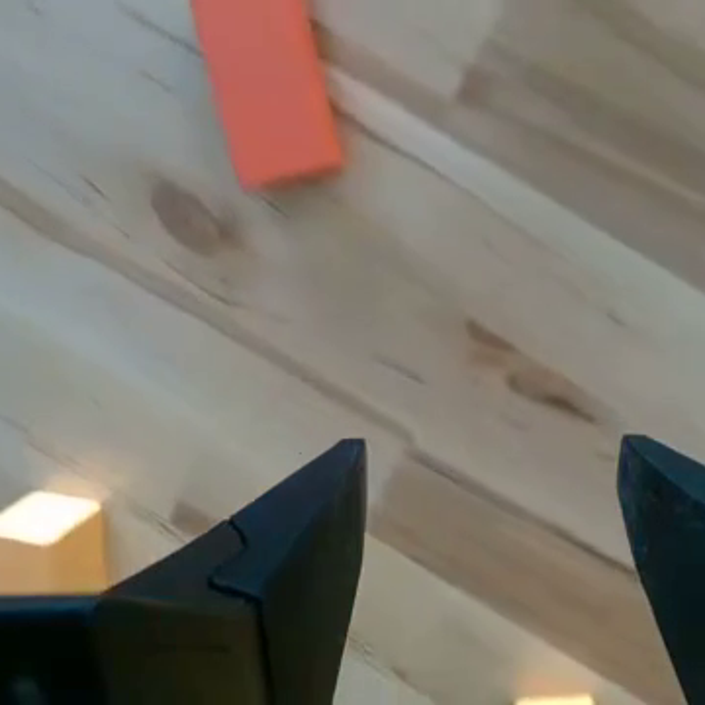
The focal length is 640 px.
the red bar block located at x=255, y=32 offset left or right = 0.063 m left
fingertip distance (the brightly pale block located at x=42, y=539) = 0.199 m
the red bar block located at x=255, y=32 distance from lens = 0.177 m
gripper-frame up/down to the red bar block located at x=255, y=32 = 0.078 m up
